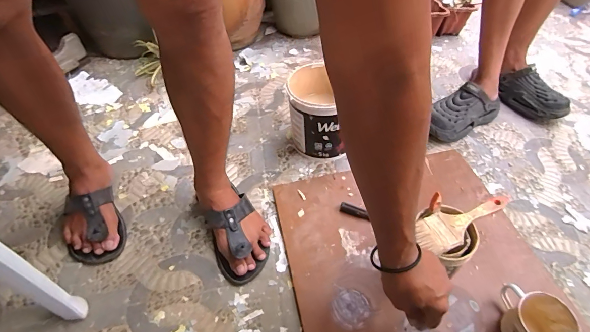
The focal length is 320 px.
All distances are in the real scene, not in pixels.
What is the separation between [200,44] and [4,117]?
0.935 m

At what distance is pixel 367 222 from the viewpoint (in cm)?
69.7

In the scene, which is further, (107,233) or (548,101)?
(548,101)

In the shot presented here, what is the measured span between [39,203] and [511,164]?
46.80 inches

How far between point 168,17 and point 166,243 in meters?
0.477

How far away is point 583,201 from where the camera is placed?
0.743 m

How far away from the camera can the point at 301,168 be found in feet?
2.739

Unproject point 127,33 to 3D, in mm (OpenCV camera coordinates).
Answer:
(-553, -439, 1133)

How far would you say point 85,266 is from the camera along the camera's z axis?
691 mm

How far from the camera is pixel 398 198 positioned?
333 millimetres

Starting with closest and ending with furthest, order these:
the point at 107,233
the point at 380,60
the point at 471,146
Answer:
the point at 380,60 < the point at 107,233 < the point at 471,146

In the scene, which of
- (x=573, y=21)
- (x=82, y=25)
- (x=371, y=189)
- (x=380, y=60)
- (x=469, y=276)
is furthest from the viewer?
(x=573, y=21)

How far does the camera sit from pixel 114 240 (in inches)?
27.63

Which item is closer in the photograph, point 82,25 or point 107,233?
point 107,233

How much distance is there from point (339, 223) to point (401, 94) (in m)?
0.483

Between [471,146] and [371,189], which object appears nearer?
[371,189]

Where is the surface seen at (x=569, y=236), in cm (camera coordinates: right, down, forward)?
(61.9, 16.0, 67.3)

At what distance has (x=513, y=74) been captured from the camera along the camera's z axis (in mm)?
963

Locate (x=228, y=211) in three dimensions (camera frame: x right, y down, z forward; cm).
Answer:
(-13.4, 9.3, 66.7)

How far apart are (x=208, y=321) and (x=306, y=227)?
26.2 cm

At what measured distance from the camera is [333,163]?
2.744ft

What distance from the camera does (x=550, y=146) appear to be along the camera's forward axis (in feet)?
2.857

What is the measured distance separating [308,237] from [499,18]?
0.717m
